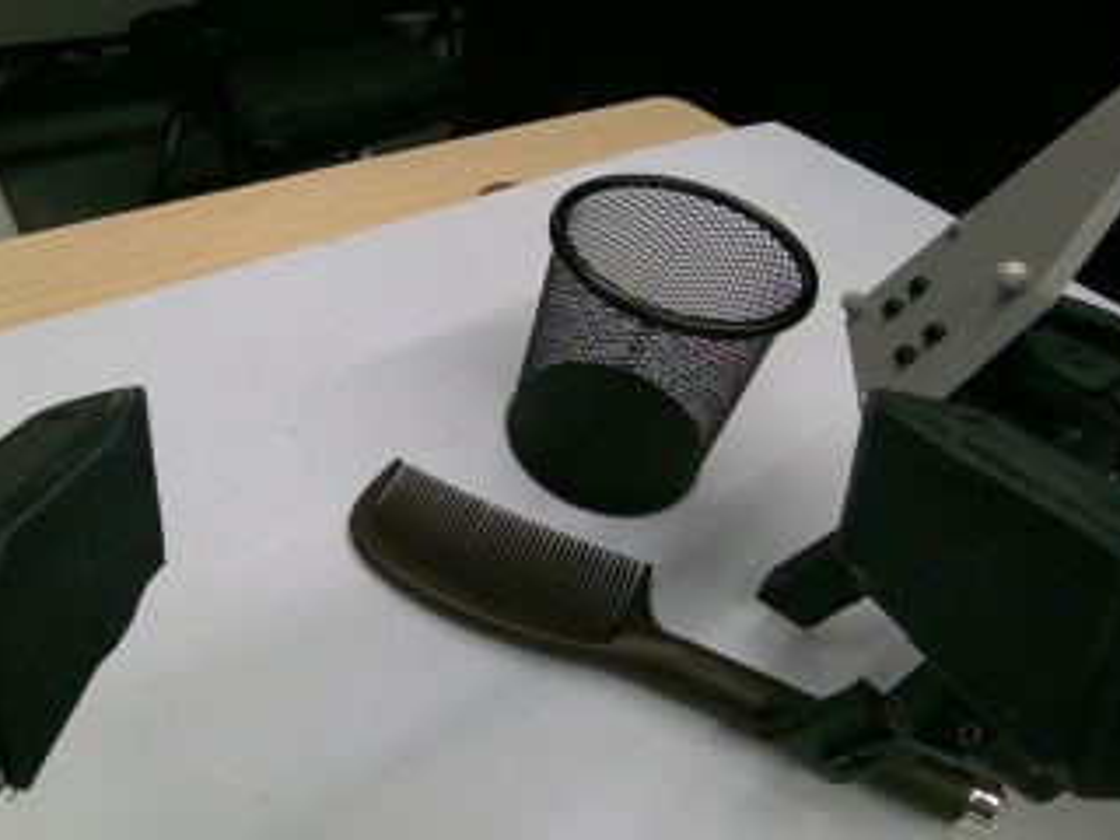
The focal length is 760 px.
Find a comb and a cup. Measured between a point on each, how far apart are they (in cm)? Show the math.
Comb: pixel (530, 586), depth ≈ 26.3 cm
Cup: pixel (680, 278), depth ≈ 30.0 cm
Difference across the image ≈ 13.0 cm
Depth difference = 30.0 − 26.3 = 3.7 cm
Distance = √(difference across the image² + depth difference²) = √(13.0² + 3.7²) = 13.5 cm
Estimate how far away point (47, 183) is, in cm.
151.2
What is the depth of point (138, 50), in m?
1.08
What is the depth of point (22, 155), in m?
1.57
